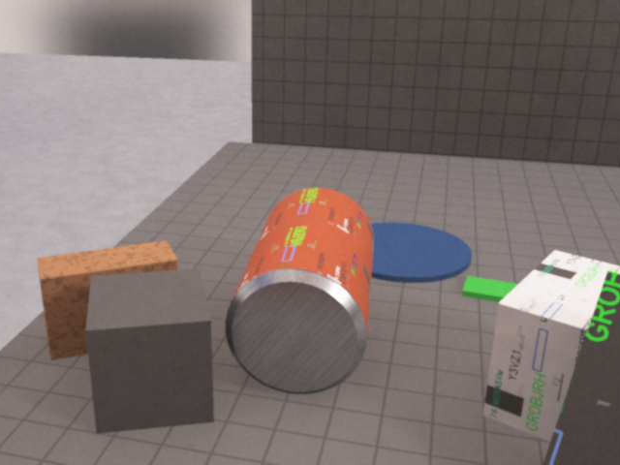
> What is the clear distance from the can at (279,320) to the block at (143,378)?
9 mm.
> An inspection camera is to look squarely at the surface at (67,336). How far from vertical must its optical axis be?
90 deg.
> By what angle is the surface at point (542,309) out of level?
0 deg.
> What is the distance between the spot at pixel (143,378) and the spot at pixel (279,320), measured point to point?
66 mm.
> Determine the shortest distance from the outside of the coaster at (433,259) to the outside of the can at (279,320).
22 mm.
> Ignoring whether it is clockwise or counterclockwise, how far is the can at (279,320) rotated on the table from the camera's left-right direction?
84 deg.
